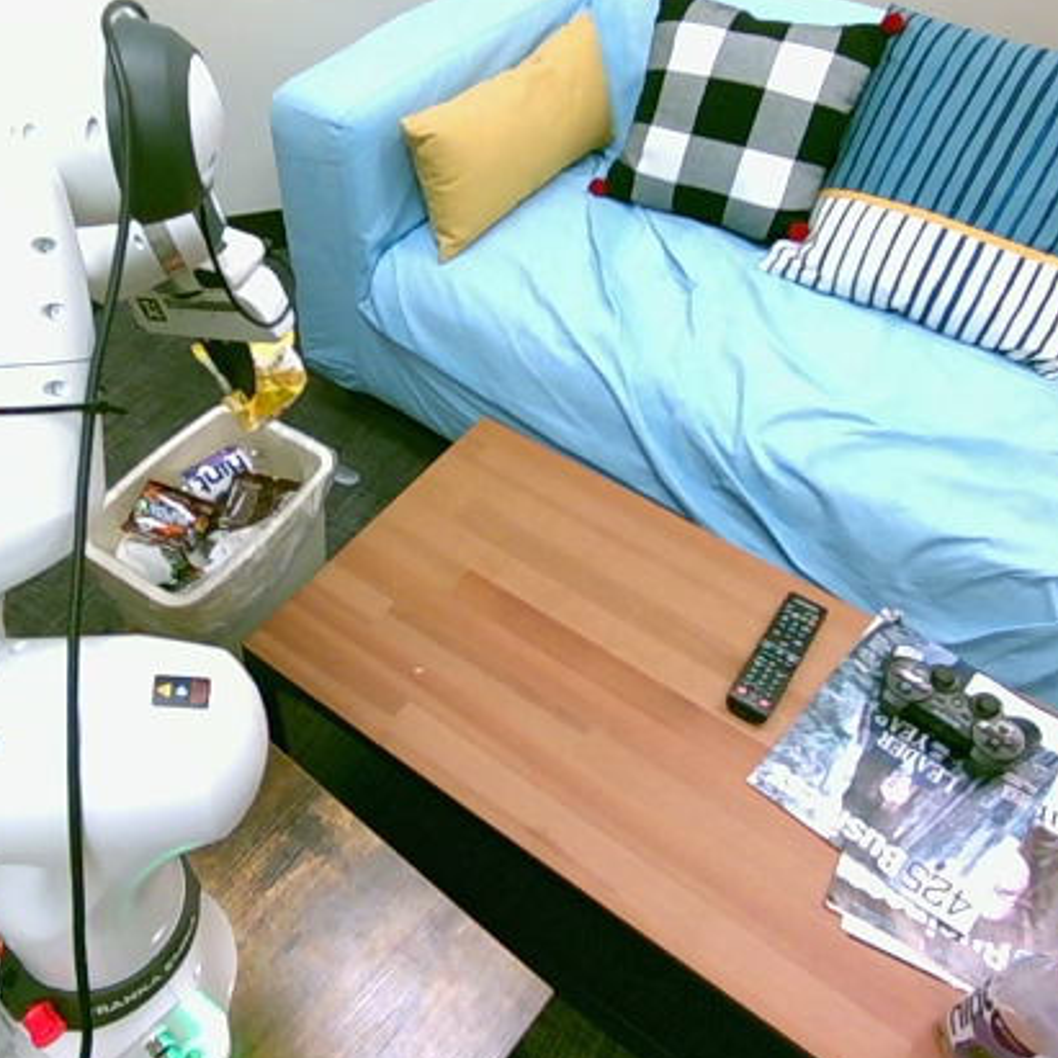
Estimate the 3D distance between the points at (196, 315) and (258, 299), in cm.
10.3
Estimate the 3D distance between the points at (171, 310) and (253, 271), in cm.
13.8
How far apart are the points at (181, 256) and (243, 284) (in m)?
0.11
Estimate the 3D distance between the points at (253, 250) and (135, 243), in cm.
15.6
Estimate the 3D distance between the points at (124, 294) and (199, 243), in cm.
8.2
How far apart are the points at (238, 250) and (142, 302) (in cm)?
16.2
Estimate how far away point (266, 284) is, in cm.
101.9
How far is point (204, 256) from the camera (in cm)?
91.5
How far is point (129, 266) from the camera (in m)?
0.89
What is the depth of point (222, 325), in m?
1.07
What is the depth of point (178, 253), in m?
0.90
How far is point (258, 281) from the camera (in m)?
1.01
